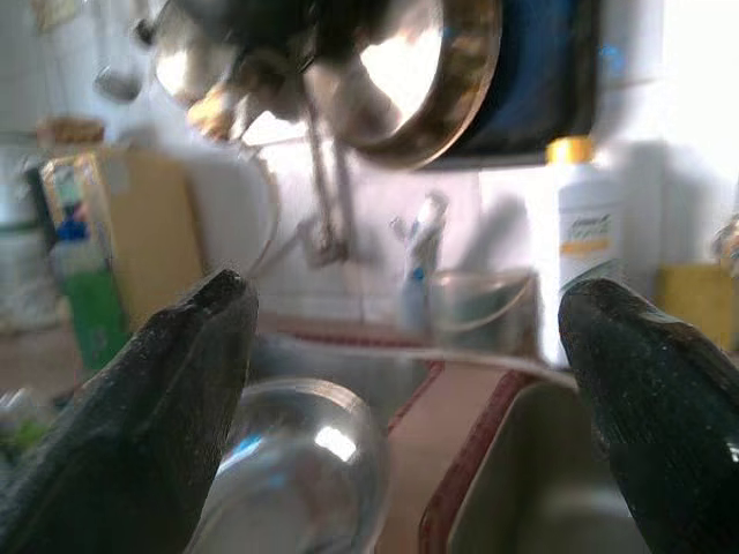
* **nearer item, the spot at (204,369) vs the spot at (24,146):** spot at (204,369)
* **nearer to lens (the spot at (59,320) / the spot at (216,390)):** spot at (216,390)
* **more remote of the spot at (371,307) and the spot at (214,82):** spot at (371,307)
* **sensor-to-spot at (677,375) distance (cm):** 6
